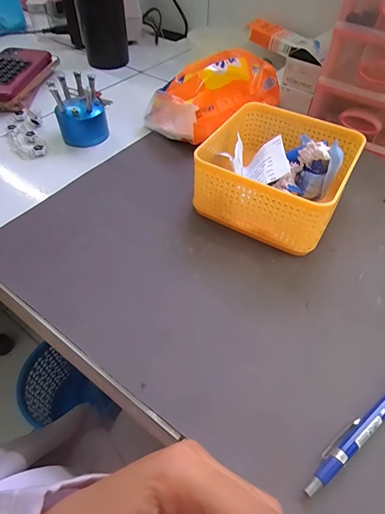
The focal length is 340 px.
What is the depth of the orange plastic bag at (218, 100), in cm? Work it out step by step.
Opposite edges: (147, 128), (272, 65)
Physical size ≈ 18.1 cm
Size in pixels = √((272 - 147)² + (128 - 65)²) = 140 px
Distance = focal length × physical size / size in pixels = 340 × 18.1 / 140 = 44.0 cm
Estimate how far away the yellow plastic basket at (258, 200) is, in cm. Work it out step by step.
Opposite edges: (196, 148), (335, 209)
Physical size ≈ 15.3 cm
Size in pixels = √((335 - 196)² + (209 - 148)²) = 152 px
Distance = focal length × physical size / size in pixels = 340 × 15.3 / 152 = 34.2 cm
